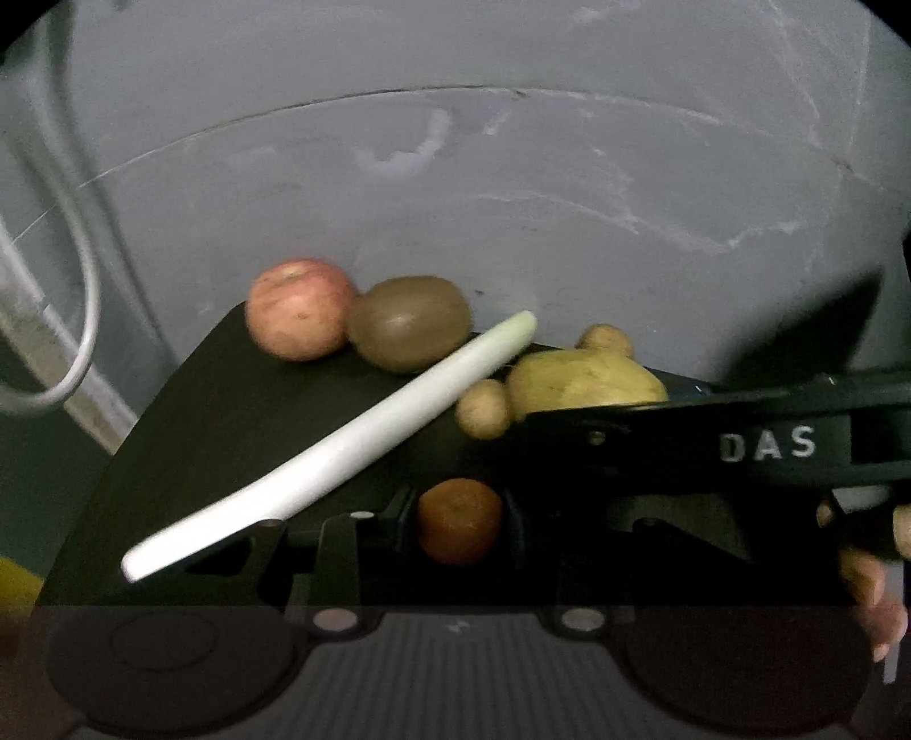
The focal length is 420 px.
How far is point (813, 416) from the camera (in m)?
0.063
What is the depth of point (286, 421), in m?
0.232
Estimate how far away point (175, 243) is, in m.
0.301
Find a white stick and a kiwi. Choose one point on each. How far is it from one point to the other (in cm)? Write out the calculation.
White stick: at (336, 458), depth ~ 19.0 cm
Kiwi: at (406, 325), depth ~ 21.6 cm
Gap across the image ~ 7.2 cm
Depth gap = 21.6 - 19.0 = 2.6 cm
Distance = sqrt(gap across the image**2 + depth gap**2) = sqrt(7.2**2 + 2.6**2) = 7.7 cm
